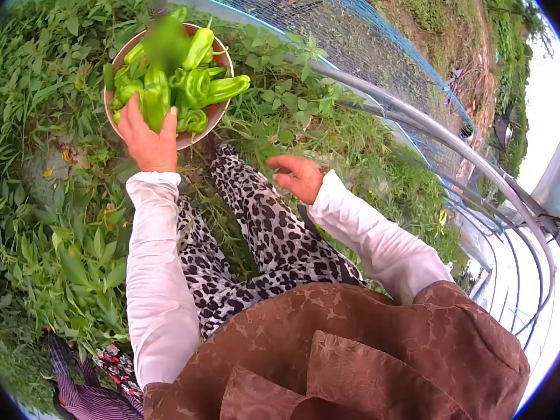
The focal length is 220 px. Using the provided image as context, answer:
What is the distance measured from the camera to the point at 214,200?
652 millimetres

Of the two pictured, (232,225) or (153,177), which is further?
(232,225)

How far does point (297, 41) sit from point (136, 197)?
506mm

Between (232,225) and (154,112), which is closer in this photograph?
(154,112)

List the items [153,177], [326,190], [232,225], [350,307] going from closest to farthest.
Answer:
1. [350,307]
2. [153,177]
3. [326,190]
4. [232,225]

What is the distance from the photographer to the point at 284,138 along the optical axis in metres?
0.617

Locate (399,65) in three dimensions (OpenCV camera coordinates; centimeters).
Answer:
(104.3, -120.8, 131.6)

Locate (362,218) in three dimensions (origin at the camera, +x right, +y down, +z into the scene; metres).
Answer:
(0.132, 0.015, 0.326)

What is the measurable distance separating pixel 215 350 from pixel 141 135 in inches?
11.55

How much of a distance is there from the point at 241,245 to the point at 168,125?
0.544 m

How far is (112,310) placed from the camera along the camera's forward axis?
0.264m

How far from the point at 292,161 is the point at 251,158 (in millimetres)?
472

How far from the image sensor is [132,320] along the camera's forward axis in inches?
7.81

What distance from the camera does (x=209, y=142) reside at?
81.3 centimetres

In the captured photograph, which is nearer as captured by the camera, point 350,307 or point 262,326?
point 350,307

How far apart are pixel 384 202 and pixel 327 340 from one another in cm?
134.4

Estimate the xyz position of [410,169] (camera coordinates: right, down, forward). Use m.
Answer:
(1.119, -0.330, 1.572)

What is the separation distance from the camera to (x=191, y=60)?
30.5 centimetres

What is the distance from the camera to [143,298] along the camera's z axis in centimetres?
21.2

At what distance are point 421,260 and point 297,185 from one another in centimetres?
23.4

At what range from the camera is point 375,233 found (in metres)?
0.318

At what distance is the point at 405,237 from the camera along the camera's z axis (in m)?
0.308

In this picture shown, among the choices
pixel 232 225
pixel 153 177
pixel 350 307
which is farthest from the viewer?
pixel 232 225
